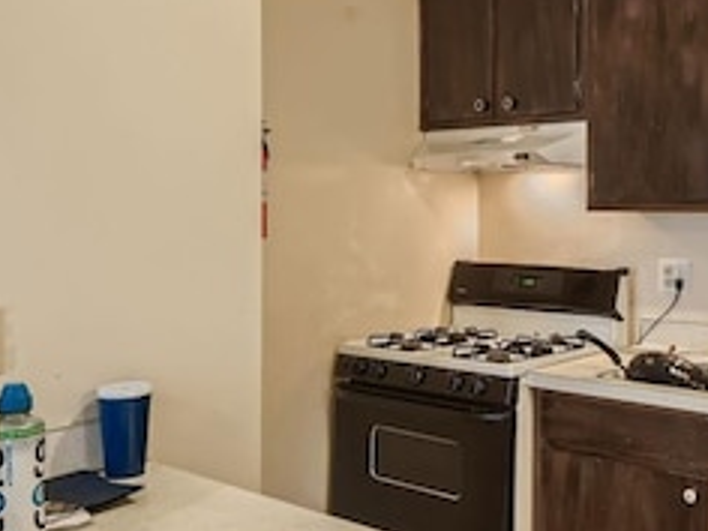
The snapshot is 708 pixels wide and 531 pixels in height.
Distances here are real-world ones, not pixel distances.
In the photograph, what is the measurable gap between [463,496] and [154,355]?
3.78 ft

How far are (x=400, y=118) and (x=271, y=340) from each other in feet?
2.96

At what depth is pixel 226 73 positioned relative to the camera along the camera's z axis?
6.08 feet

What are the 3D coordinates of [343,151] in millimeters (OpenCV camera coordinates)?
(-15, -382, 3017)

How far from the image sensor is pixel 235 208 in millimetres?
1886

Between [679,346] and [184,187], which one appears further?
[679,346]

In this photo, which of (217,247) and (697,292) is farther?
(697,292)

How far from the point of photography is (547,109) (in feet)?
9.08

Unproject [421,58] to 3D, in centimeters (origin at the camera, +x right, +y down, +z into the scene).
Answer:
(25, -75, 320)

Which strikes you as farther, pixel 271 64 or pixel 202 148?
pixel 271 64

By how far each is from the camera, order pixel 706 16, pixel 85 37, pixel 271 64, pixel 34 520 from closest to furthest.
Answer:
pixel 34 520 → pixel 85 37 → pixel 706 16 → pixel 271 64

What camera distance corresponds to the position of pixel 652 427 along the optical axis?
222 cm

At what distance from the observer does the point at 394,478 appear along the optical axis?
2.80m

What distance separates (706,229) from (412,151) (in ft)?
3.63

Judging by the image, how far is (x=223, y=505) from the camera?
1528mm

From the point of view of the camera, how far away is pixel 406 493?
2763 millimetres

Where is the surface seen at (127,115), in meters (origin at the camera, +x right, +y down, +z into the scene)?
(-0.39, -0.28, 1.75)

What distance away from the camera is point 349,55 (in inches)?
118

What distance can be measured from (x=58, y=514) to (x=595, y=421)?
1373 millimetres

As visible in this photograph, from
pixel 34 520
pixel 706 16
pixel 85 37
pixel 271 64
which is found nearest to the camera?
pixel 34 520

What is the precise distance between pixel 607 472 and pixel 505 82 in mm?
1327

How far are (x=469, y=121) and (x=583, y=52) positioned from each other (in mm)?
532

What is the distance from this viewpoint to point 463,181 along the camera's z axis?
336cm
